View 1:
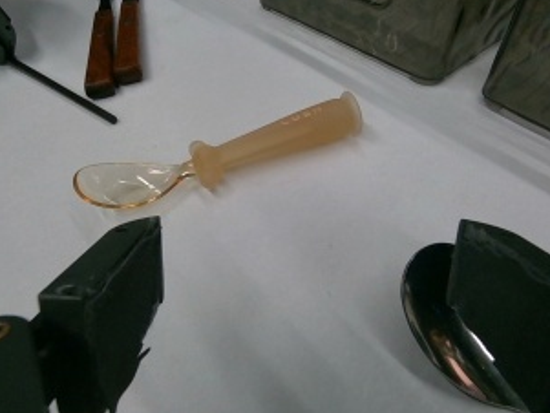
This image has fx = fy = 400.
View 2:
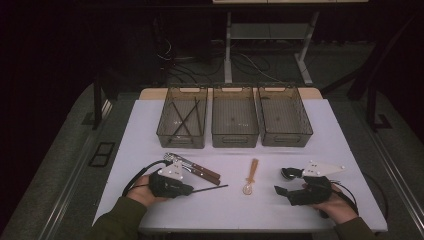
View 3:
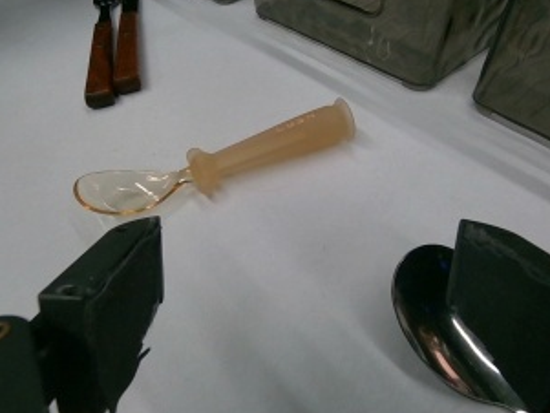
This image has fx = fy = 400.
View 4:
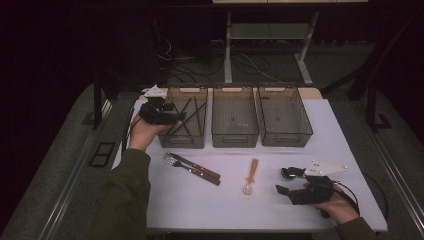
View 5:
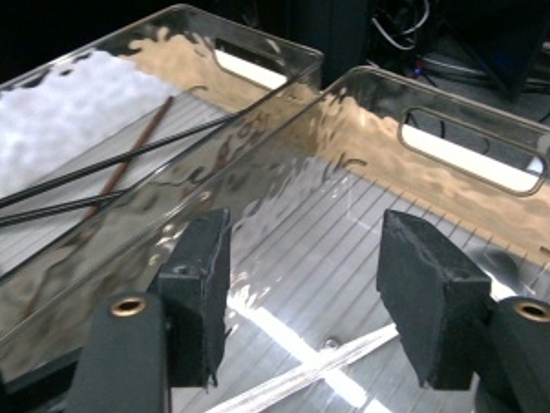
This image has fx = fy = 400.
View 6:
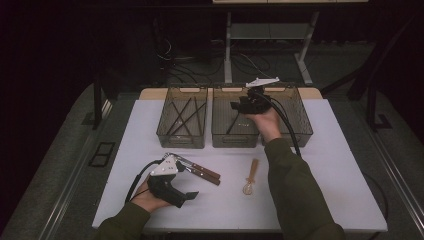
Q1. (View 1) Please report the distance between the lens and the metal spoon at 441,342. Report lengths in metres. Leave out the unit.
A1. 0.113

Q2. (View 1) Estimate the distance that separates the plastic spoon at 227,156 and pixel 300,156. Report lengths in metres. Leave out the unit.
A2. 0.034

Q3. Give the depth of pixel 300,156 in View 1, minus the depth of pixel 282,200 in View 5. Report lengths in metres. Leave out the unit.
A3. -0.063

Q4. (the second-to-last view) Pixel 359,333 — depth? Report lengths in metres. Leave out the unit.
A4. 0.209

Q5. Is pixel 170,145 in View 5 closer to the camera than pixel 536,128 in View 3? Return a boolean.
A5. False

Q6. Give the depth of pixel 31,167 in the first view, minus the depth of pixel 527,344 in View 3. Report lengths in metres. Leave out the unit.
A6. 0.125

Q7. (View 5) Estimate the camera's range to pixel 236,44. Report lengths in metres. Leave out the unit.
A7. 0.304

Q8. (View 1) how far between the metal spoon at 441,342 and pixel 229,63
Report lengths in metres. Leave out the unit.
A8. 0.196

